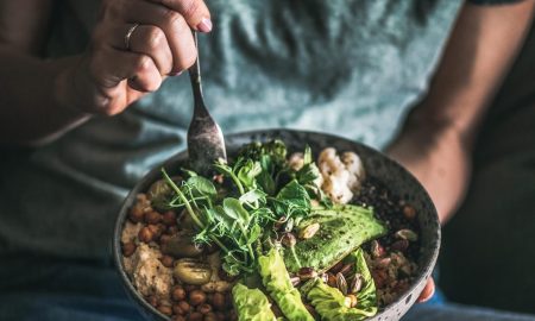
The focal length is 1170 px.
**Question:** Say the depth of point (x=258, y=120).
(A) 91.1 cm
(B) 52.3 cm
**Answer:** (A)

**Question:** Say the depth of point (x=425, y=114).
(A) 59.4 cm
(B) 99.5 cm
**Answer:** (B)

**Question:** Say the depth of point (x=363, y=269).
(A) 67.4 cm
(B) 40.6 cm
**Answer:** (A)

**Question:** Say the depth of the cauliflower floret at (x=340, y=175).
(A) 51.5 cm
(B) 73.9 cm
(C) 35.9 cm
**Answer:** (B)

